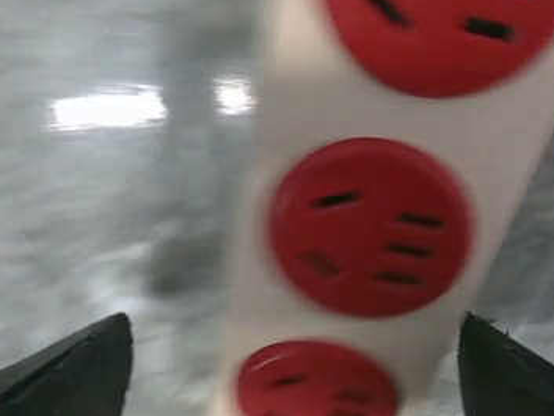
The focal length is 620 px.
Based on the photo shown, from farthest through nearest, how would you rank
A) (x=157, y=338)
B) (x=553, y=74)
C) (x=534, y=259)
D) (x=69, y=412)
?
(x=157, y=338), (x=534, y=259), (x=69, y=412), (x=553, y=74)

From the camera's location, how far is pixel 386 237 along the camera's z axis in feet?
0.358

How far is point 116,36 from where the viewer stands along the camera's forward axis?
4.97 inches

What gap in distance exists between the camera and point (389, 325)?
121 millimetres

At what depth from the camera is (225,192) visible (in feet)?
0.464

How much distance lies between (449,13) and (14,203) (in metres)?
0.110

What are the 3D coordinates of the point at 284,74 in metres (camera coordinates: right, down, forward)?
(0.001, -0.021, 0.101)

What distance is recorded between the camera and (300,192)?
0.107m

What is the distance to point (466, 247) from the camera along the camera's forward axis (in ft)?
0.356

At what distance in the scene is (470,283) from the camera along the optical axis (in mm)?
114

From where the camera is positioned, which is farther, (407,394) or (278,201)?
(407,394)

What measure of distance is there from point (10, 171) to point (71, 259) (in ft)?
0.086

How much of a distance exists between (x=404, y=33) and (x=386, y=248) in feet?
0.124

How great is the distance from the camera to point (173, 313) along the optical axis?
6.40 inches

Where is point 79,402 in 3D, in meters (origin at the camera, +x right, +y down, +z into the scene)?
(-0.039, 0.038, 0.120)

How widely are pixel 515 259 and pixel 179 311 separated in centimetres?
8.5

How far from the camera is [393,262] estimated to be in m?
0.111

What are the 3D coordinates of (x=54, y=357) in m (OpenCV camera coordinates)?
(-0.042, 0.028, 0.116)

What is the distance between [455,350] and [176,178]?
0.273 ft

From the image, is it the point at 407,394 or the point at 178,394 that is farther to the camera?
the point at 178,394

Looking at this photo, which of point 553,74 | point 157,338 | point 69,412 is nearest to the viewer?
point 553,74

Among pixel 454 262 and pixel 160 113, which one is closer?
pixel 454 262

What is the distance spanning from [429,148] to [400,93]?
0.036ft
